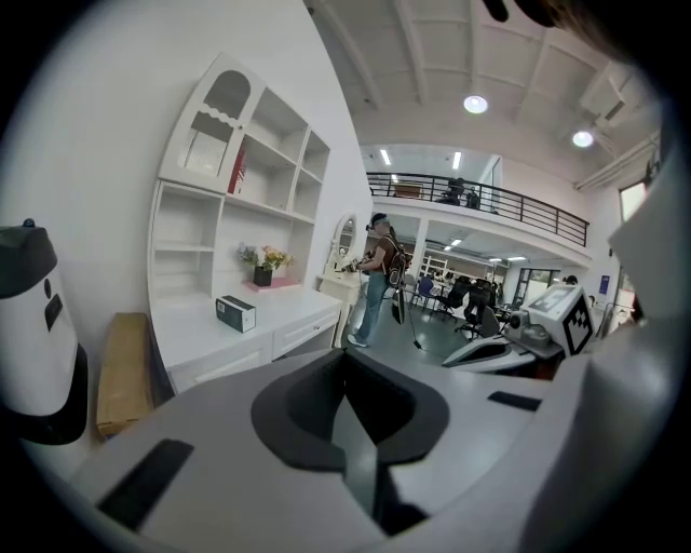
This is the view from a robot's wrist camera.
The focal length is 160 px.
1. Camera distance of the surface at column 216, row 202? Use a full sentence.
The surface at column 216, row 202 lies at roughly 62 cm from the camera.
2. Checking: how far is the surface at column 427, row 334 from my camera right now? Use a full sentence.
The photo places the surface at column 427, row 334 at a depth of 252 cm.
3. Measure the straight-line distance from the surface at column 427, row 334 to the surface at column 422, row 153. Use a full sentence.
Taking depth into account, the surface at column 427, row 334 and the surface at column 422, row 153 are 488 cm apart.
4. What's the distance to the surface at column 422, row 153 from the camera position? Use a full sentence.
The camera is separated from the surface at column 422, row 153 by 391 cm.
5. Tell me the distance from the viewpoint to the surface at column 306, row 130. Use a full sentence.
The depth at the surface at column 306, row 130 is 86 cm.
6. If you measured from the camera, would the surface at column 395, row 200 or the surface at column 312, row 331 be closer? Use a full sentence.
Comparing the surface at column 395, row 200 with the surface at column 312, row 331, the nearer to the camera is the surface at column 312, row 331.
